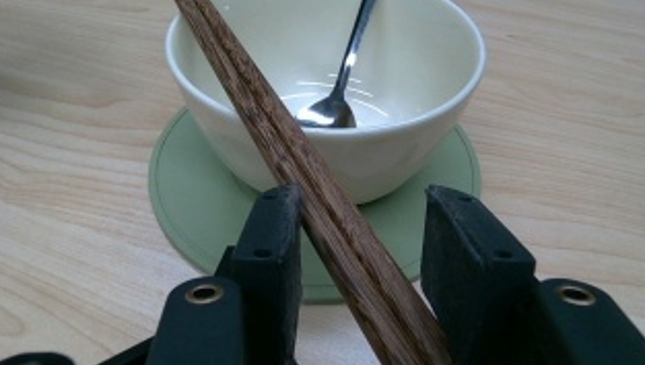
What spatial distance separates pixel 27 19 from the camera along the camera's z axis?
319 mm

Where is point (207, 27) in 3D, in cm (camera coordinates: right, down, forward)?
(-4.3, -5.8, 17.2)

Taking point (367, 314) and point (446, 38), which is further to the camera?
point (446, 38)

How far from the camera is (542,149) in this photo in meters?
0.238

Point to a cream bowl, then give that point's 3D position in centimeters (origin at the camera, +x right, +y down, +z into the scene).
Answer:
[406, 93], at (4.2, -4.3, 22.2)

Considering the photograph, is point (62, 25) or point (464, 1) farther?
point (464, 1)

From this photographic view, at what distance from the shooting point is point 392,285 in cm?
8.6

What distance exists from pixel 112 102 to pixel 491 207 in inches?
8.32

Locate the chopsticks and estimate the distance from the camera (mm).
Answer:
[322, 194], 101 mm

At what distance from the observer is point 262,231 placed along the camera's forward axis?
0.081 m

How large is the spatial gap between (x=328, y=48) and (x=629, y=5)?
0.278m

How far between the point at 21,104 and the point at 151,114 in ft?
0.245

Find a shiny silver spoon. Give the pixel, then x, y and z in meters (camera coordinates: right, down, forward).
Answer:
[345, 75], at (0.010, -0.049, 0.207)

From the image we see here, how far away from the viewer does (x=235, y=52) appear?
0.157 meters

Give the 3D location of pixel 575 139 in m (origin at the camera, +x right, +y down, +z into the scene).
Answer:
(0.139, -0.024, 0.244)

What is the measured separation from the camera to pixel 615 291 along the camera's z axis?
179mm

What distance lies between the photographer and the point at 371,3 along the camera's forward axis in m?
0.209

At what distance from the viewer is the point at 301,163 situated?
0.362ft

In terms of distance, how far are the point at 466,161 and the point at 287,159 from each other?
13.6 cm

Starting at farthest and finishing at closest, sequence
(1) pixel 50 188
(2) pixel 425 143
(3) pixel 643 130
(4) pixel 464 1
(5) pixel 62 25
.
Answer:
(4) pixel 464 1 > (5) pixel 62 25 > (3) pixel 643 130 > (1) pixel 50 188 > (2) pixel 425 143

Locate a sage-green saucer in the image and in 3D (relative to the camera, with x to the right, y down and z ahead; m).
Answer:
[190,198], at (-0.059, 0.008, 0.203)
